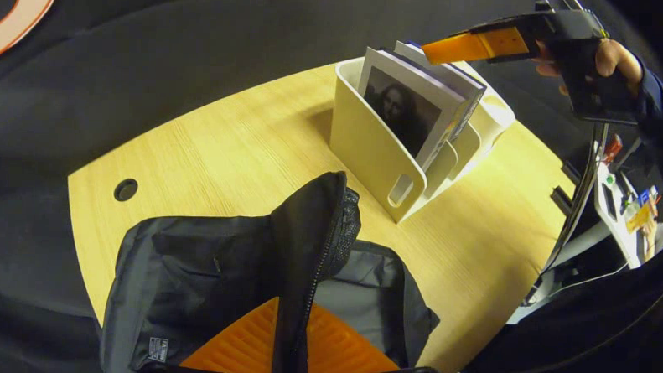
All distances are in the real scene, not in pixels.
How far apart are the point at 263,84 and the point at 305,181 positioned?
14.08 inches

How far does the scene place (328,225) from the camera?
138 mm

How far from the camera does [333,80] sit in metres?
0.69

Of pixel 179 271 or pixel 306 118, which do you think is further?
pixel 306 118

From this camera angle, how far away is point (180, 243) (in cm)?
31.5

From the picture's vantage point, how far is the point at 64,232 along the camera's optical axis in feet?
1.29

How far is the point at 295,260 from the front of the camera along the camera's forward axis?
0.444ft

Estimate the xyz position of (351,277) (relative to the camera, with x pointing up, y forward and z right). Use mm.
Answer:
(-140, 346, 31)

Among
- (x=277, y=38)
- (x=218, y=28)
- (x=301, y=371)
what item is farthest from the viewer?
(x=277, y=38)

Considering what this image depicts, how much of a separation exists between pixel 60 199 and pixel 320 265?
72.1 cm

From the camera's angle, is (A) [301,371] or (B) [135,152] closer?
(A) [301,371]

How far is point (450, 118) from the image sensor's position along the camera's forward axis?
30.9 cm

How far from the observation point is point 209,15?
0.36m

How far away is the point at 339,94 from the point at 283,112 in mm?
210

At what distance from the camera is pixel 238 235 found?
1.081 ft

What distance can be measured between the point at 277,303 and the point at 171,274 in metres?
0.25

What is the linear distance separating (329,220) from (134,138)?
0.59 metres

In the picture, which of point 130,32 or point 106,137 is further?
point 106,137

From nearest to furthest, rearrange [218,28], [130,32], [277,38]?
[130,32]
[218,28]
[277,38]

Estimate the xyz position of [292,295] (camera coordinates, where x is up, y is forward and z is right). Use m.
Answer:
(-0.060, 0.119, -0.017)

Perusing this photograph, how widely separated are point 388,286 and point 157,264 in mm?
323

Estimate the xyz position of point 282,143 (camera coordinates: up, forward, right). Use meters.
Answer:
(0.100, 0.535, -0.097)

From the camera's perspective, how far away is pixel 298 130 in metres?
0.56
